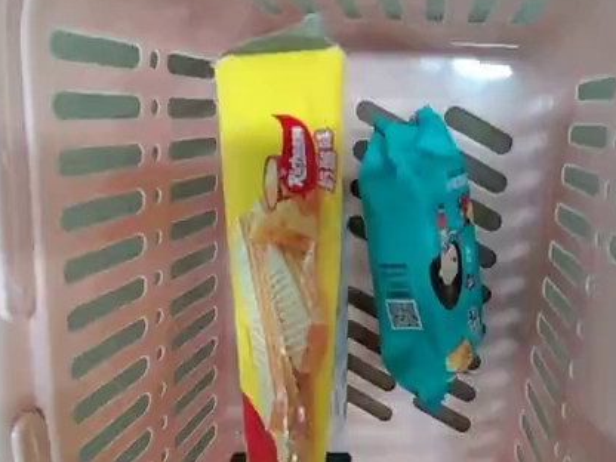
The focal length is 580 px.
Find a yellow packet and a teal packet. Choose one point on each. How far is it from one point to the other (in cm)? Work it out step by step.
Yellow packet: pixel (280, 99), depth ≈ 11.8 cm
Teal packet: pixel (415, 184), depth ≈ 22.9 cm
Difference across the image ≈ 4.5 cm
Depth difference = 22.9 - 11.8 = 11.1 cm
Straight-line distance = sqrt(difference across the image^2 + depth difference^2) = sqrt(4.5^2 + 11.1^2) = 12.0 cm
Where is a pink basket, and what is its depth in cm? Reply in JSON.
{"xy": [606, 62], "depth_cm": 19.9}
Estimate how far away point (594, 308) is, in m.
0.196
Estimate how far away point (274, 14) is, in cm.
24.0
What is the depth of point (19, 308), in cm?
16.2
